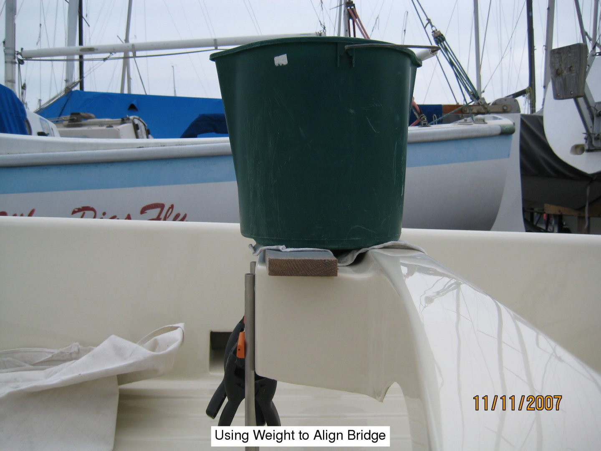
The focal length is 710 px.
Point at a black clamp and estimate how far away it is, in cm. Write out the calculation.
Position in the image: (237, 388)
Edges: (231, 333), (258, 425)
Size in the image = sqrt((258 - 231)**2 + (425 - 333)**2) = 96 px
True size ~ 13.4 cm
Distance = focal length * true size / size in the image = 710 * 13.4 / 96 = 99.1 cm
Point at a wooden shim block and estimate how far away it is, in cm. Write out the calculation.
Position in the image: (301, 263)
Edges: (265, 262), (337, 264)
Size in the image = sqrt((337 - 265)**2 + (264 - 262)**2) = 72 px
True size ~ 9.0 cm
Distance = focal length * true size / size in the image = 710 * 9.0 / 72 = 88.8 cm
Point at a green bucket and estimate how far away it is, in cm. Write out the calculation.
Position in the image: (318, 138)
Edges: (306, 38), (333, 248)
Size in the image = sqrt((333 - 306)**2 + (248 - 38)**2) = 212 px
True size ~ 27.5 cm
Distance = focal length * true size / size in the image = 710 * 27.5 / 212 = 92.1 cm
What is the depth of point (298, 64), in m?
0.92
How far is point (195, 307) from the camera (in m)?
1.33
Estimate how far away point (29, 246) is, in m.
1.31
